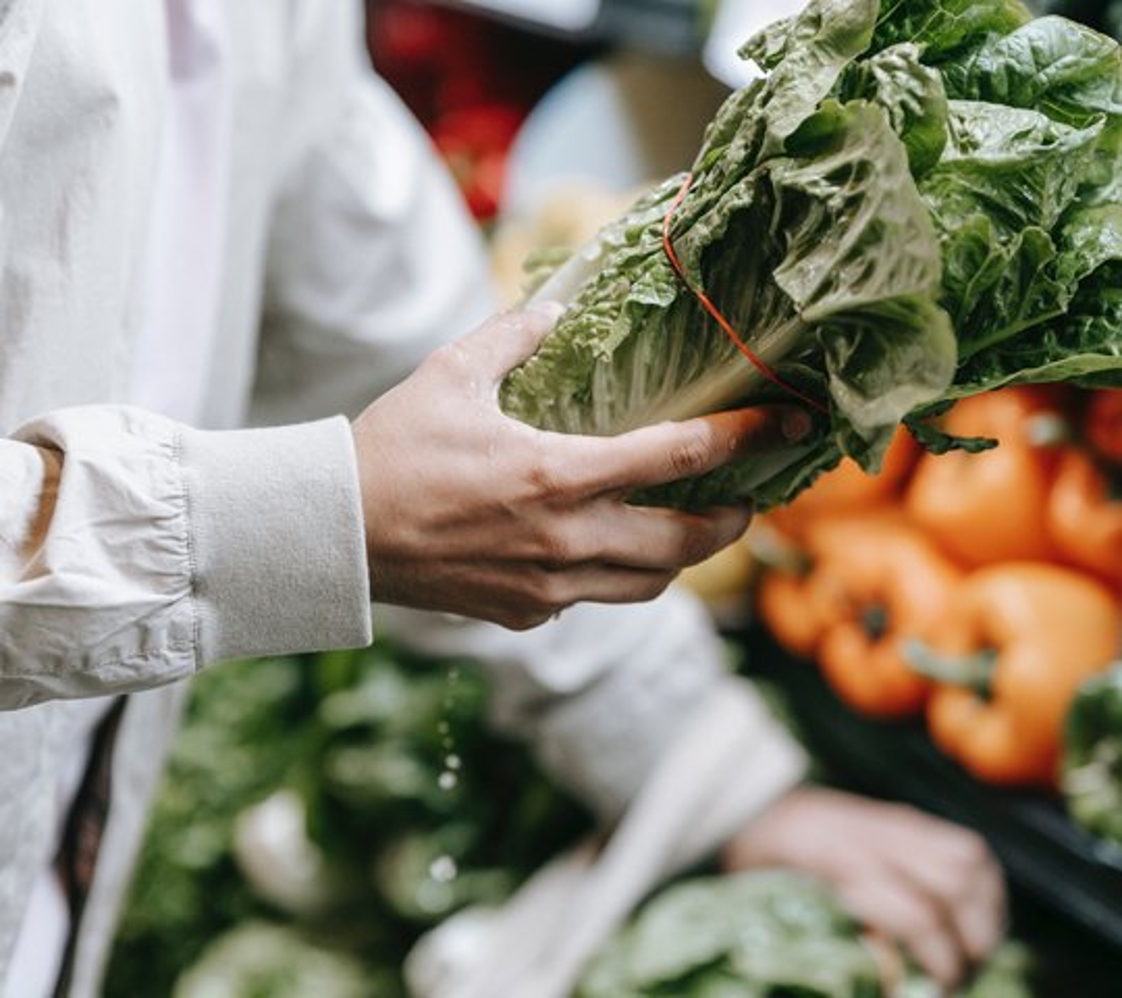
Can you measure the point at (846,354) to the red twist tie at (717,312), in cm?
I get 8.3 centimeters.
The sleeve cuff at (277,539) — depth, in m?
Its depth is about 0.775 meters.
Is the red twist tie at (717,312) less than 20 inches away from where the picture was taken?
no
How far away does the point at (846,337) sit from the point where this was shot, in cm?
Around 74.7 centimeters.
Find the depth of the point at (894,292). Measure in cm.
70.9 centimeters from the camera.
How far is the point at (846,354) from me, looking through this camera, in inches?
I'd estimate 29.3 inches.
